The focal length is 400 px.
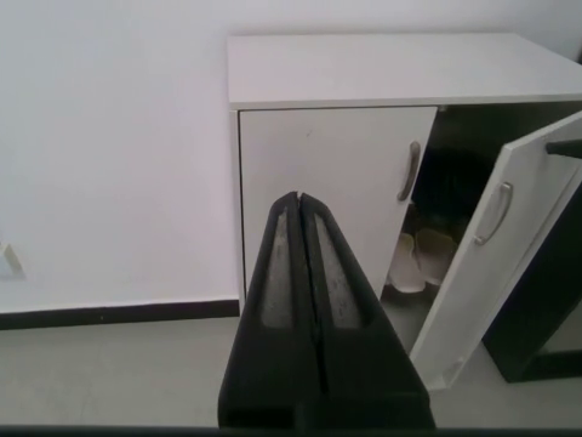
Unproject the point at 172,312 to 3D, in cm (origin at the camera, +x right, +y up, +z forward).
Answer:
(-34.4, -27.1, 113.1)

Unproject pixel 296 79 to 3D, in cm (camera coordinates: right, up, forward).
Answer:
(0.6, 18.0, 52.1)

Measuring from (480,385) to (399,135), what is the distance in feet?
2.896

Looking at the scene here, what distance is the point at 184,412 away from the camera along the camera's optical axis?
3.196ft

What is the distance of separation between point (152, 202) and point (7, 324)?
62.6 centimetres

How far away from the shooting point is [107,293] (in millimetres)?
1057

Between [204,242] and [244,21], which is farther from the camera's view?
[204,242]

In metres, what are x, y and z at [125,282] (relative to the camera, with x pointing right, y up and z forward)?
(-0.445, -0.170, 1.039)

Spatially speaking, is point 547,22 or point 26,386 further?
point 26,386

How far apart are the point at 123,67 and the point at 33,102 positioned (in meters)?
0.186

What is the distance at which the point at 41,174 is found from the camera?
80.3cm

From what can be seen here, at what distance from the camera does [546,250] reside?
900 millimetres

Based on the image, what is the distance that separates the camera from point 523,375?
3.602 ft

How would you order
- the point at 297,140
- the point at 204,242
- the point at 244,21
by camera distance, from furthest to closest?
the point at 204,242, the point at 244,21, the point at 297,140

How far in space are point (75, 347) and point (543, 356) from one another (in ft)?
4.096

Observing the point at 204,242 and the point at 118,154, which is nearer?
the point at 118,154

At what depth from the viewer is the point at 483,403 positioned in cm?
106.8

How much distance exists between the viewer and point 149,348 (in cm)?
108.4

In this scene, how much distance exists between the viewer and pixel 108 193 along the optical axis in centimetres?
85.7

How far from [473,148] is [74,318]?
109.0 cm

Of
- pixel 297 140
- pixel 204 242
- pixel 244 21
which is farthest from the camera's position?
pixel 204 242

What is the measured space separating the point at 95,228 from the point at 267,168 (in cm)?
59.1

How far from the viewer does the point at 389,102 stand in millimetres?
494
